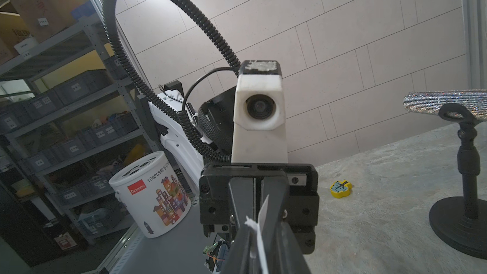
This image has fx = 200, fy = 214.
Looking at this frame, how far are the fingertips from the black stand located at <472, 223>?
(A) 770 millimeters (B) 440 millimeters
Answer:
B
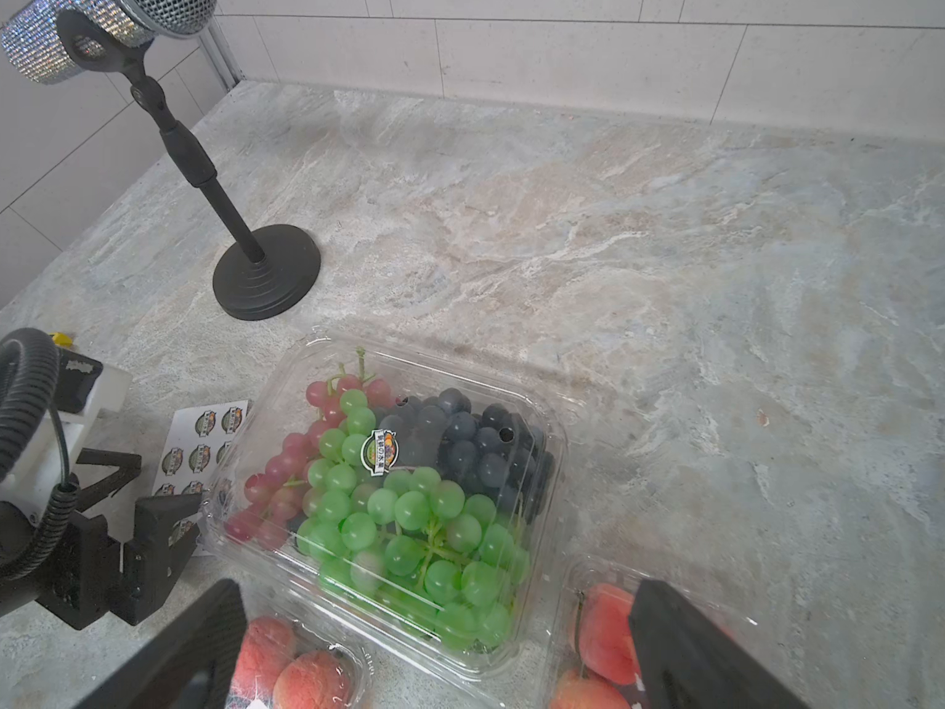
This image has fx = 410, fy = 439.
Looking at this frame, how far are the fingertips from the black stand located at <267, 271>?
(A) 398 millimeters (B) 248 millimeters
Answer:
A
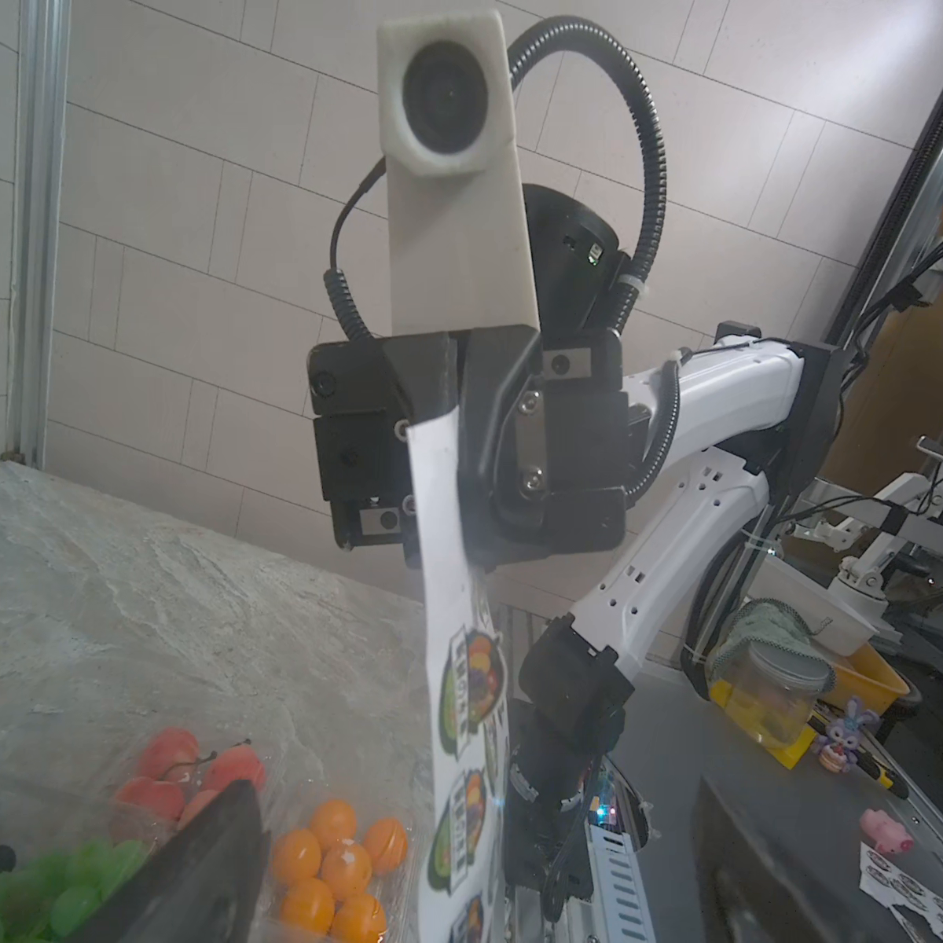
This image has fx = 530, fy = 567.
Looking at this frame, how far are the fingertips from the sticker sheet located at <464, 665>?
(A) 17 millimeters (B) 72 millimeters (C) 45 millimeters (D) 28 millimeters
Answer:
D
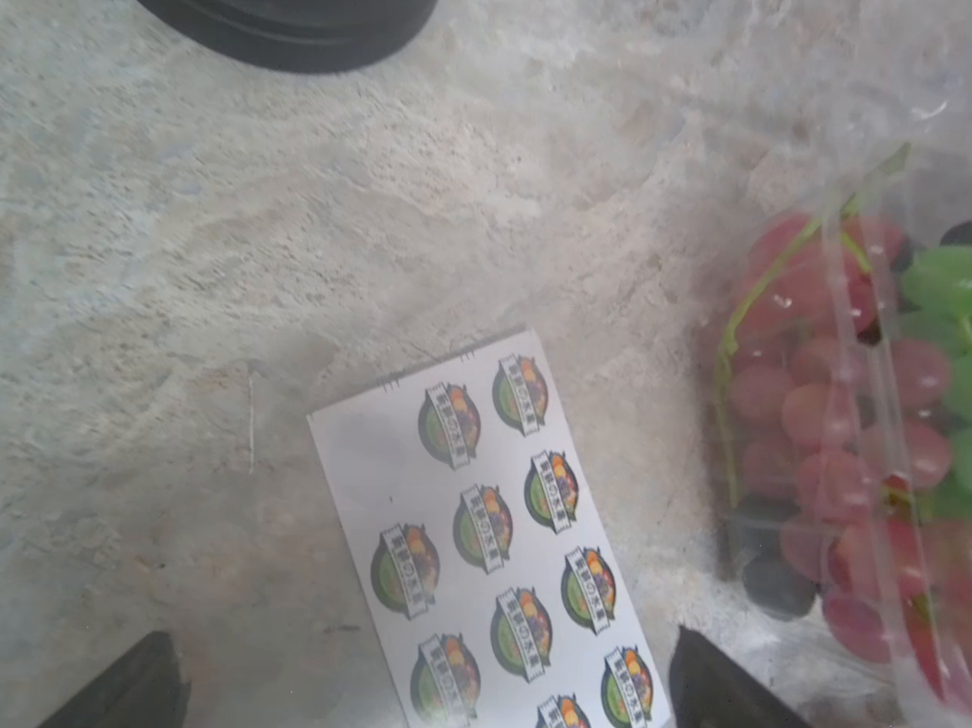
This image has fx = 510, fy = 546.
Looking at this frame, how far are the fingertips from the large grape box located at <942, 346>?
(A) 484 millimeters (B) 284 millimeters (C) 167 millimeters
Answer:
C
